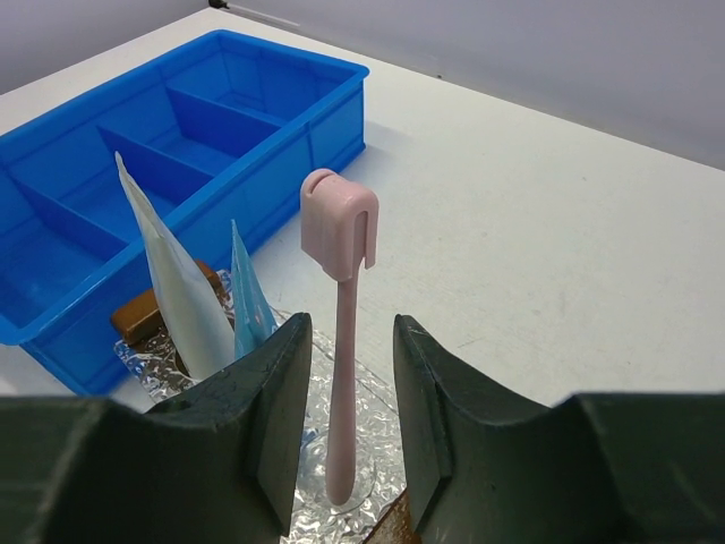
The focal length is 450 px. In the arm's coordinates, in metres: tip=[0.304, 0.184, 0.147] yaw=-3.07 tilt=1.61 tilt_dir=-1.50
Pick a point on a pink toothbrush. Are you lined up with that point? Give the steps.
Pink toothbrush: at (338, 206)
Where the gripper would land if it went straight down: (351, 326)
Offset right in the picture: about -0.002 m
Offset up in the picture: about 0.007 m
Picture right, in the arm's axes = (cos(yaw), sin(yaw)) = (cos(-3.07), sin(-3.07)) = (-0.997, -0.072)
Picture up, in the arm's axes = (-sin(yaw), cos(yaw)) = (0.072, -0.997)
Move = offset right * picture right + offset up * picture up = -0.002 * (-0.997, -0.072) + 0.007 * (0.072, -0.997) = (0.002, -0.007) m
New position = tip + move = (0.304, 0.184) + (0.002, -0.007) = (0.306, 0.177) m
Distance to move = sqrt(0.002^2 + (-0.007)^2) = 0.007 m
Lined up (within 0.02 m)? 0.007 < 0.02, so yes
